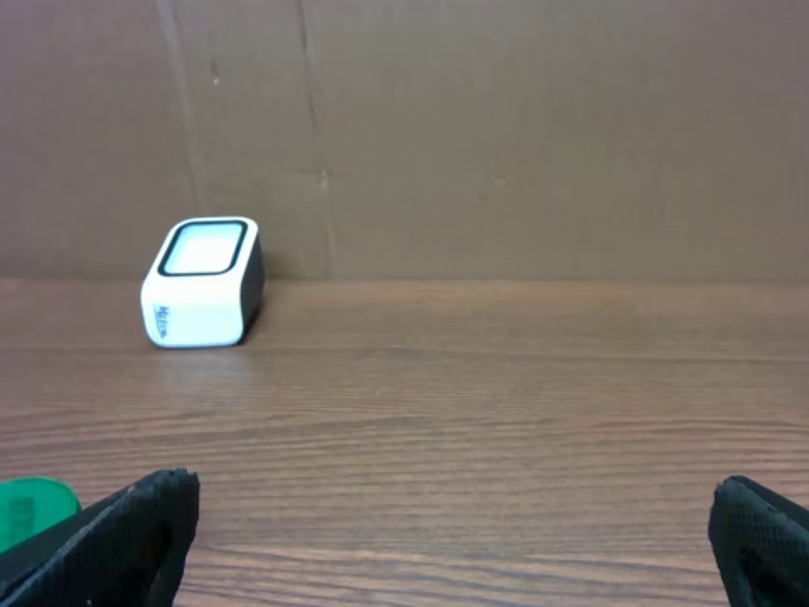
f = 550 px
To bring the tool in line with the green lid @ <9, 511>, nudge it left.
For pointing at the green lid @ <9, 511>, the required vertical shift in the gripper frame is down.
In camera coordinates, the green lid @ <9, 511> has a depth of 0.23 meters.
